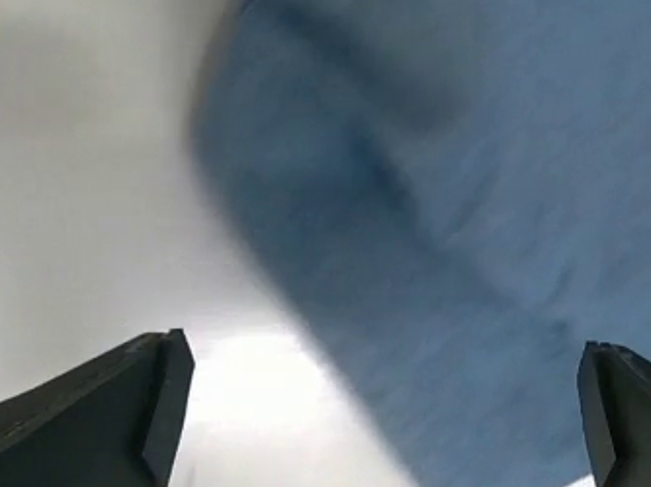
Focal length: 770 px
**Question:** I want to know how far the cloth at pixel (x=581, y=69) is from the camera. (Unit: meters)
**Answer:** 0.268 m, roughly.

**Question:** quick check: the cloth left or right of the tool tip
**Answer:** That's right.

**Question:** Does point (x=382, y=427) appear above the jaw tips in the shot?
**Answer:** No.

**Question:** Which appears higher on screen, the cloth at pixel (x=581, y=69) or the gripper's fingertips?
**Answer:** In the image, the cloth at pixel (x=581, y=69) appears higher than the gripper's fingertips.

